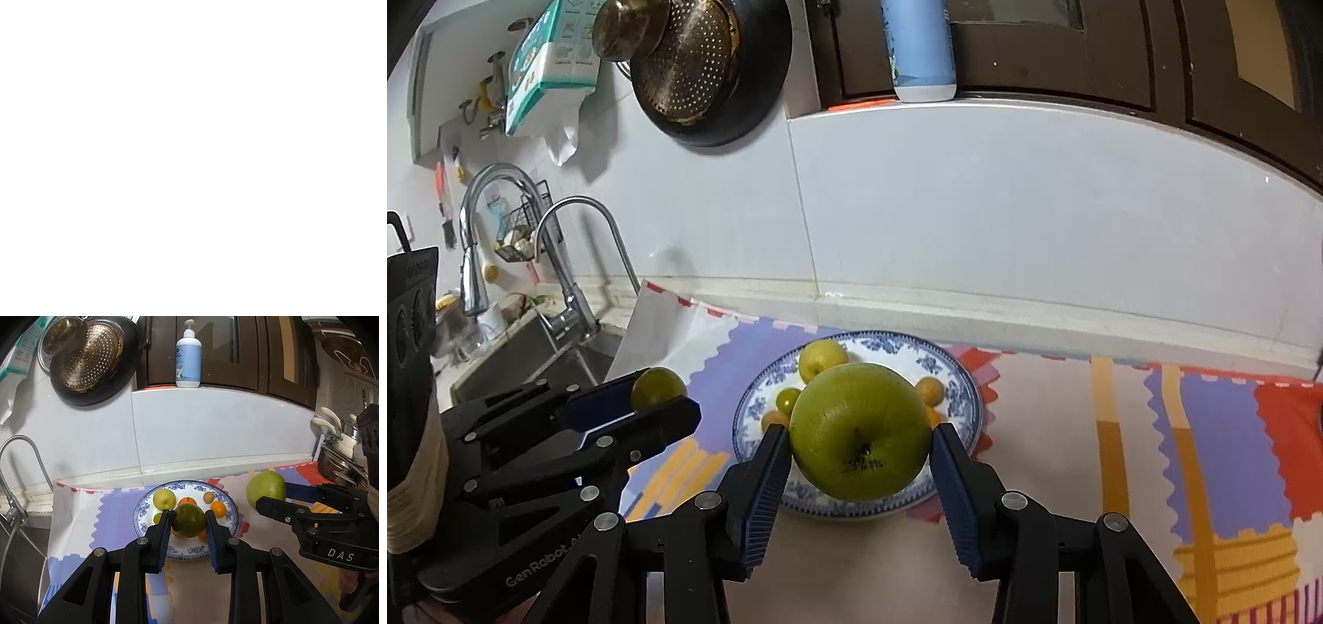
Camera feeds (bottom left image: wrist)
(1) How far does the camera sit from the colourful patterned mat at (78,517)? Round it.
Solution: The depth is 0.28 meters.
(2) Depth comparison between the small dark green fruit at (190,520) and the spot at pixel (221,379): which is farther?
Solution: The spot at pixel (221,379).
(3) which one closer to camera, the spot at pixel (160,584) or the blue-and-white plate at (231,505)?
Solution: The closer one is the spot at pixel (160,584).
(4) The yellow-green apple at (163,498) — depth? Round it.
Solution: Around 0.29 meters.
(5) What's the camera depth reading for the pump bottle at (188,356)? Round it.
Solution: The pump bottle at (188,356) sits about 0.24 meters away.
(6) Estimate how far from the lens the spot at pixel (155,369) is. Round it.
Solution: It's about 0.29 meters away.
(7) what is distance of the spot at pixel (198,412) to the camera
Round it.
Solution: Depth: 0.32 meters.
